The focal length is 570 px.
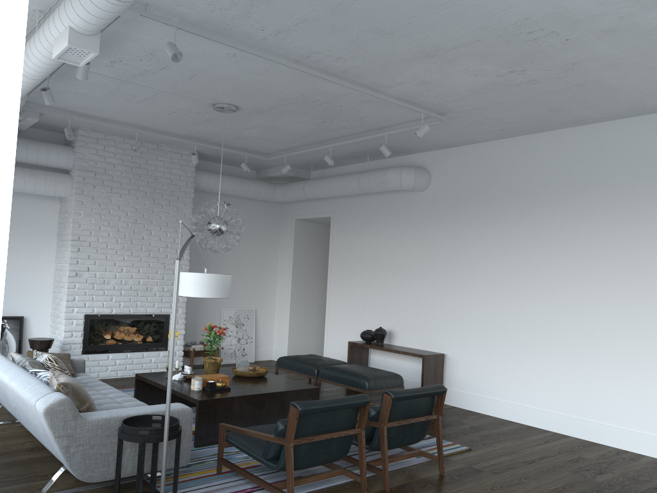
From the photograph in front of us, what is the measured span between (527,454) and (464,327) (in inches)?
79.1

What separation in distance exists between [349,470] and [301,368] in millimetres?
2872

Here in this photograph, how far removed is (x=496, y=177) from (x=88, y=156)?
5124 mm

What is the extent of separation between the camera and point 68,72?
5.19 m

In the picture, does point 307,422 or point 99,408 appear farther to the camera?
point 99,408

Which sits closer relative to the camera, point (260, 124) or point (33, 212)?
point (260, 124)

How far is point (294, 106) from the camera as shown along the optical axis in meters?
5.88

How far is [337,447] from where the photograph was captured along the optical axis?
3.88 m

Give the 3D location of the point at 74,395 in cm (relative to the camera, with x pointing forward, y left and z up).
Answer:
(376, 167, -98)

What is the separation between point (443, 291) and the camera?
7199mm

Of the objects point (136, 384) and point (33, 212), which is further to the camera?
point (33, 212)

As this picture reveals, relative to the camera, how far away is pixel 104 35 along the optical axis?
14.2ft

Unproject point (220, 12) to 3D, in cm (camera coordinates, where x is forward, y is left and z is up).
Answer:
(383, 73, 157)

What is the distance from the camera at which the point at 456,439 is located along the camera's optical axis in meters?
5.47

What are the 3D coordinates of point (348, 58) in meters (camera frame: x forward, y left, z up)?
(4.51, -0.16, 1.49)

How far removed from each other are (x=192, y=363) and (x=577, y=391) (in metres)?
5.17

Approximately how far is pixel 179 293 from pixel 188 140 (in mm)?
3312

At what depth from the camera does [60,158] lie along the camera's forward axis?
23.7ft

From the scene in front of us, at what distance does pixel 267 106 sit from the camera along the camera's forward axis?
19.5 ft

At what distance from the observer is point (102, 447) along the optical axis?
3.56 meters

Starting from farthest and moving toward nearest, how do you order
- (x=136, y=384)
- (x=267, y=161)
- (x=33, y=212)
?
(x=267, y=161) → (x=33, y=212) → (x=136, y=384)

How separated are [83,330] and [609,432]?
6.16 m

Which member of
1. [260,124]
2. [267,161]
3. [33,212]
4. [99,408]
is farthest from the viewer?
[267,161]
